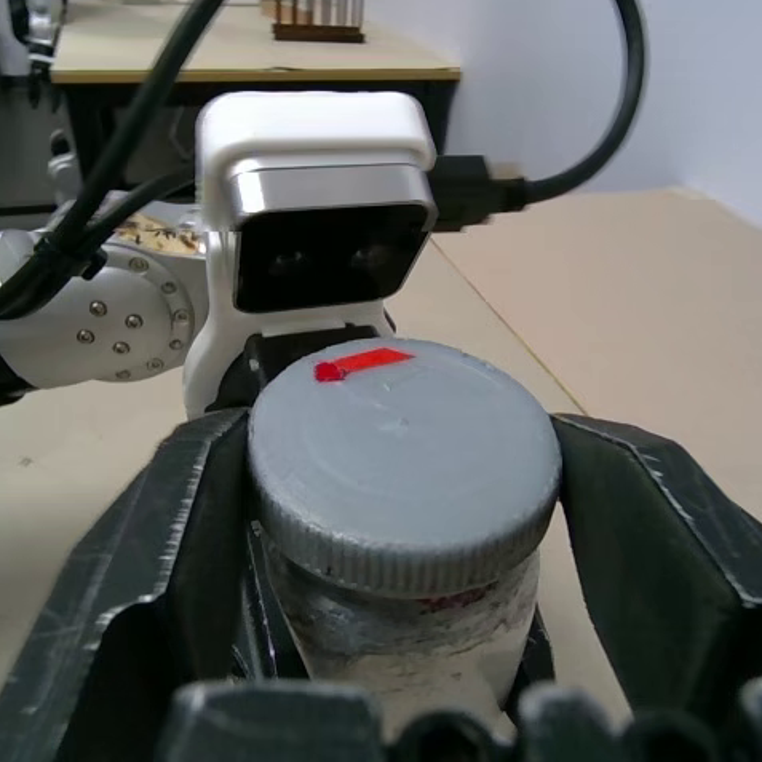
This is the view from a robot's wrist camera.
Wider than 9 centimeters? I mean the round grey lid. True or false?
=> False
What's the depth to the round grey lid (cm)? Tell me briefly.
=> The depth is 8.8 centimeters.
